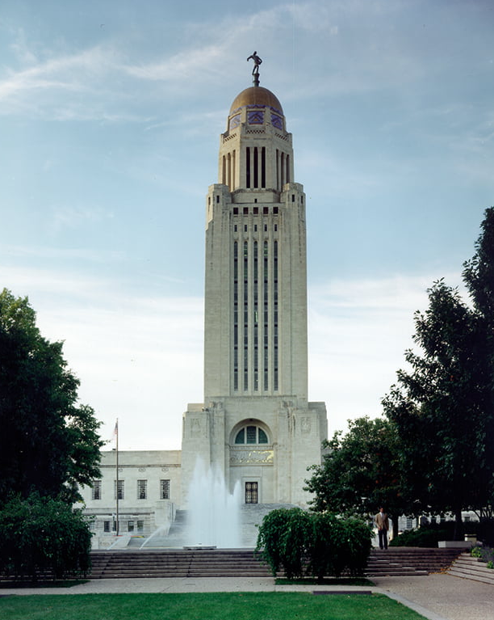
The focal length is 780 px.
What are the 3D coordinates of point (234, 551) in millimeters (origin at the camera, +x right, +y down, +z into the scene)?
(-445, 8587, 27567)

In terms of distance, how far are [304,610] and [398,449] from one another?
1619 cm

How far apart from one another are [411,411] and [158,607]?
42.1 feet

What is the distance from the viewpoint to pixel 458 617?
50.9 ft

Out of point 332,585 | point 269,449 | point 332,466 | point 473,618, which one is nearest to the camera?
point 473,618

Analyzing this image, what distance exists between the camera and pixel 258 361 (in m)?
65.8

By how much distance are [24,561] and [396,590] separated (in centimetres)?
1074

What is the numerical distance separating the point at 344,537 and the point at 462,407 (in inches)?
209

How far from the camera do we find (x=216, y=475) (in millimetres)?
61380

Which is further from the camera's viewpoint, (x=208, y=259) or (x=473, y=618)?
(x=208, y=259)

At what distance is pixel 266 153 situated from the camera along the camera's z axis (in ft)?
232

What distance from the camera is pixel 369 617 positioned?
1540cm

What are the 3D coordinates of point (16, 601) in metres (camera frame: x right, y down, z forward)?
(-5.58, 7.04, 18.76)

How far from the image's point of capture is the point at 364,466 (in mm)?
38264

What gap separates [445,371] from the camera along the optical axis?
25.4 m

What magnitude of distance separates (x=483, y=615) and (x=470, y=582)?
7.43 meters

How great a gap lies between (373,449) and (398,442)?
3782 millimetres

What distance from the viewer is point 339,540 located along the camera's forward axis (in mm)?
22051

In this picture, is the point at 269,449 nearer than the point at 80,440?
No

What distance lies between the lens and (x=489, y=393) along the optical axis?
75.0 feet

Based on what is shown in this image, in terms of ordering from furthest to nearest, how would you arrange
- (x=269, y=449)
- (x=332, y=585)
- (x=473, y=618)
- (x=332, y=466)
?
(x=269, y=449)
(x=332, y=466)
(x=332, y=585)
(x=473, y=618)

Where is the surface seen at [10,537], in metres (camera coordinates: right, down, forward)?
(-6.92, 6.65, 22.62)
